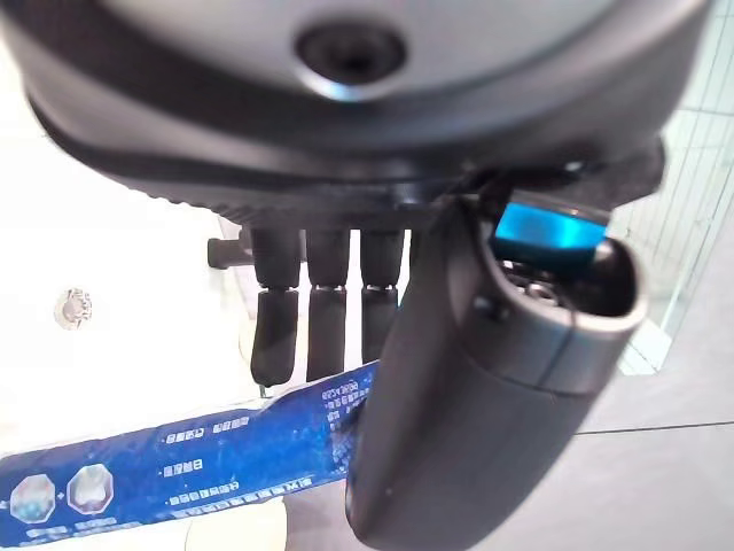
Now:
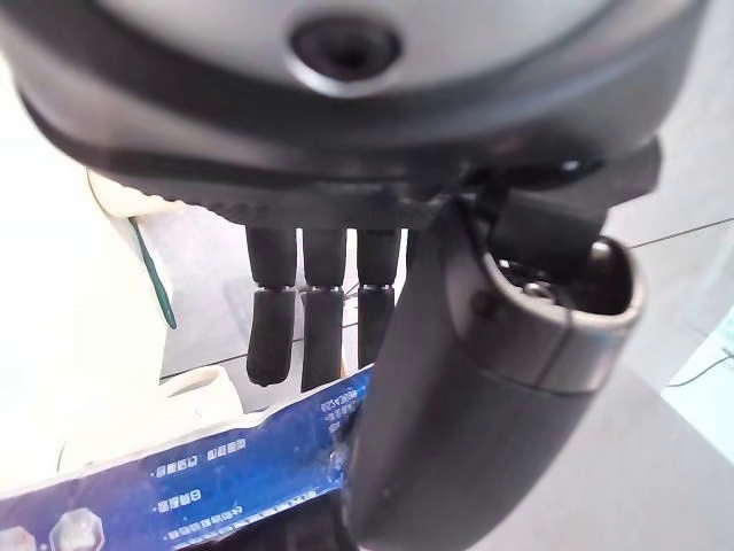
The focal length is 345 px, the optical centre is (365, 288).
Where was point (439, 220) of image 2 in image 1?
on the gripper
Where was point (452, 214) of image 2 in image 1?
on the gripper
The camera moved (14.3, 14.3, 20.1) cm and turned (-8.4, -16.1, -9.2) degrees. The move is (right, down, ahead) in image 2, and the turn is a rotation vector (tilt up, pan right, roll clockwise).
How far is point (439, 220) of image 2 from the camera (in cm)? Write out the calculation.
Match in image 1: it moves with the camera, so can't triangulate
Estimated depth ≈ 7.5 cm
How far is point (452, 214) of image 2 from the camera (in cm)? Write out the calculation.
Match in image 1: it moves with the camera, so can't triangulate
Estimated depth ≈ 7.2 cm
